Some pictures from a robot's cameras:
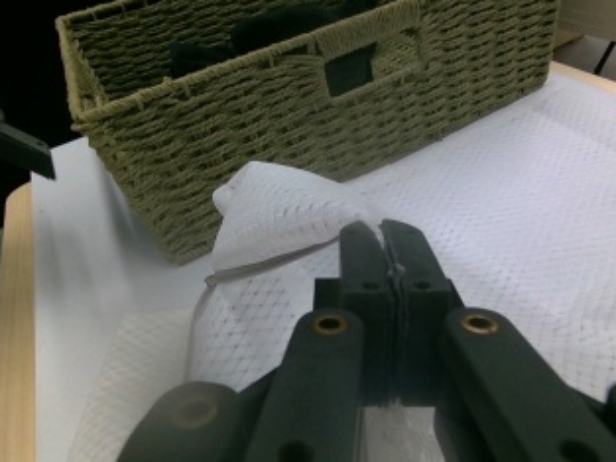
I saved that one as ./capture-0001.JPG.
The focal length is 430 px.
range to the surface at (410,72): 31.3 cm.
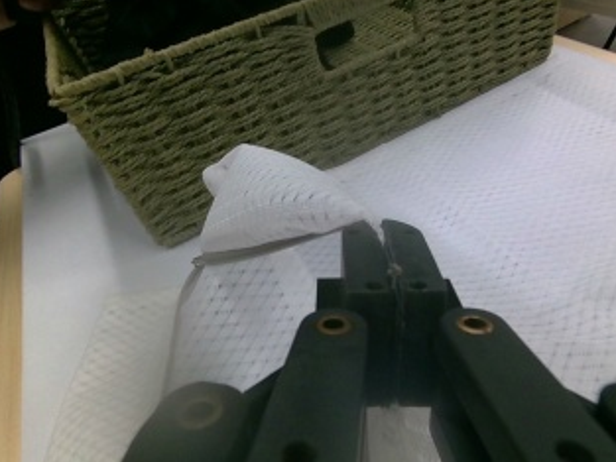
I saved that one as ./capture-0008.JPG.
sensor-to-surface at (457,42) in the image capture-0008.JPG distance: 31.8 cm.
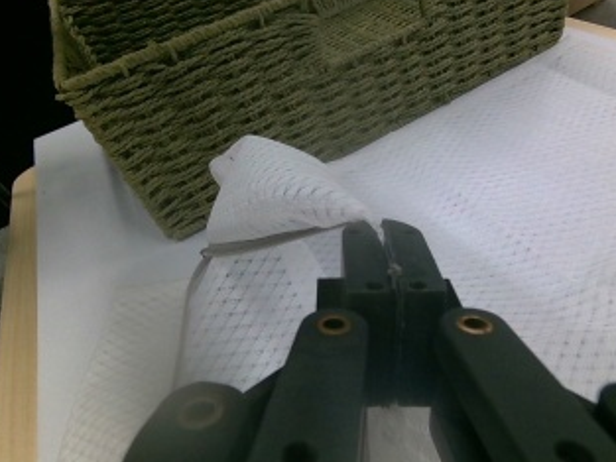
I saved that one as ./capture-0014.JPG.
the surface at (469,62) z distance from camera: 32.8 cm.
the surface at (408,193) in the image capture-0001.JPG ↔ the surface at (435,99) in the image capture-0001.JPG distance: 8.6 cm.
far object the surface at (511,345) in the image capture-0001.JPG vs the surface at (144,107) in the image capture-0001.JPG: The surface at (144,107) in the image capture-0001.JPG.
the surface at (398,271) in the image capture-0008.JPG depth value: 9.0 cm.
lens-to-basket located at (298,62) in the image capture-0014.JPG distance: 27.6 cm.
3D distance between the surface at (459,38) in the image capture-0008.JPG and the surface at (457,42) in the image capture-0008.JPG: 0.4 cm.
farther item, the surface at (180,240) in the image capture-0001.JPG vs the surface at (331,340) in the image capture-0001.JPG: The surface at (180,240) in the image capture-0001.JPG.
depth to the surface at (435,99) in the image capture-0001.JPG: 33.9 cm.
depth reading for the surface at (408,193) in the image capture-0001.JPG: 31.9 cm.
